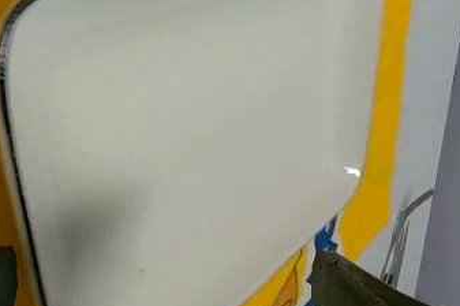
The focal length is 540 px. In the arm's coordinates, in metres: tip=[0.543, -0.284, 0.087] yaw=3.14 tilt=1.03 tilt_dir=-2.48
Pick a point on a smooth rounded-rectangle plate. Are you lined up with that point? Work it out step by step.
Smooth rounded-rectangle plate: at (183, 103)
Spot straight below the gripper: (56, 224)
Offset right in the image ≈ 0.071 m
Offset up in the image ≈ 0.030 m
Image right, in the arm's axes = (cos(yaw), sin(yaw)) = (cos(3.14), sin(3.14)) = (-1.000, 0.002)
Image up, in the arm's axes = (-sin(yaw), cos(yaw)) = (-0.002, -1.000)
Move = offset right · image right + offset up · image up = 0.071 · (-1.000, 0.002) + 0.030 · (-0.002, -1.000) = (-0.071, -0.030) m
Target = tip + move = (0.543, -0.284) + (-0.071, -0.030) = (0.472, -0.314) m
Length of the move = √((-0.071)² + (-0.030)²) = 0.077 m
Lined up (within 0.02 m)? 0.077 ≥ 0.02, so no
